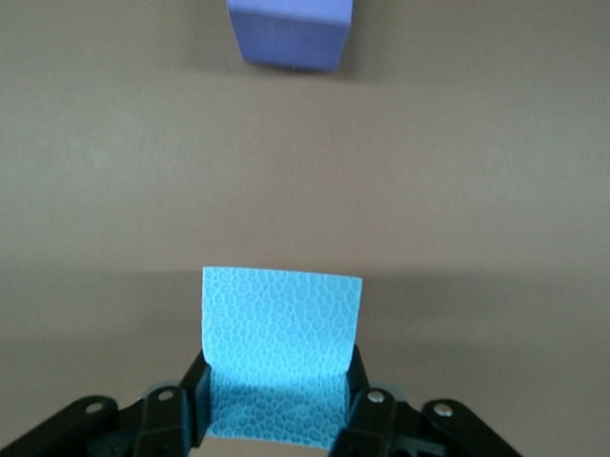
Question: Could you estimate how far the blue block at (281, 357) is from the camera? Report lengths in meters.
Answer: 0.142 m

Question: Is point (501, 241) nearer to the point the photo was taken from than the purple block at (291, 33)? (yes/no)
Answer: no

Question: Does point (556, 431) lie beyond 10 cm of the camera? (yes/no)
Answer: yes

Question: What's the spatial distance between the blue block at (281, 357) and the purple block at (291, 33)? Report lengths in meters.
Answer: 0.155 m

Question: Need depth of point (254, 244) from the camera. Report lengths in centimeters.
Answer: 23.8 cm

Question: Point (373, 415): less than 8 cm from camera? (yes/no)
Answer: no

